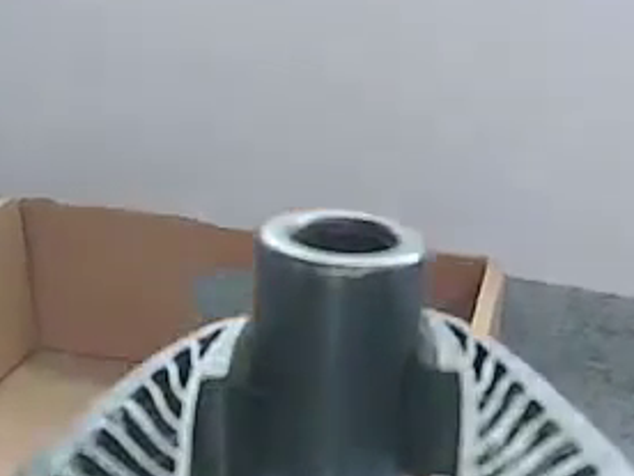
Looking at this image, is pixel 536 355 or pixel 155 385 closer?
pixel 155 385

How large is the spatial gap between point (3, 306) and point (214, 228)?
0.08 m

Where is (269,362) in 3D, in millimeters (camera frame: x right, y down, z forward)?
(-5, 13, 117)

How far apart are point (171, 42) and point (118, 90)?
0.04 metres

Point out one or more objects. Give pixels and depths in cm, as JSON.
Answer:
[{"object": "dark sleeve", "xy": [331, 277], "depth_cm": 11.1}]

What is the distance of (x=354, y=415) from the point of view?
0.381 feet

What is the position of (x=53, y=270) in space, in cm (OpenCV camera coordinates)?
(-9.9, 1.1, 41.2)

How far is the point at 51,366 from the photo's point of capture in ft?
1.37

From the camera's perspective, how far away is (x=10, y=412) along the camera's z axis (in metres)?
0.39

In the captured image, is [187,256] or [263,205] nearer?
[187,256]

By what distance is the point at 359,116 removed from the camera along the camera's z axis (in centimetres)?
47.2

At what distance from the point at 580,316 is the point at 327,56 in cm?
16.0

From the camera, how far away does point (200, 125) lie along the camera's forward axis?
19.77 inches

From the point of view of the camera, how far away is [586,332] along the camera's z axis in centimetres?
43.9

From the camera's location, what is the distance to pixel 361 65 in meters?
0.46

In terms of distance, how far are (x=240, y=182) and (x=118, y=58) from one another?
0.269ft

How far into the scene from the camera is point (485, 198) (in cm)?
46.9

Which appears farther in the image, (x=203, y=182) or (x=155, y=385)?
(x=203, y=182)
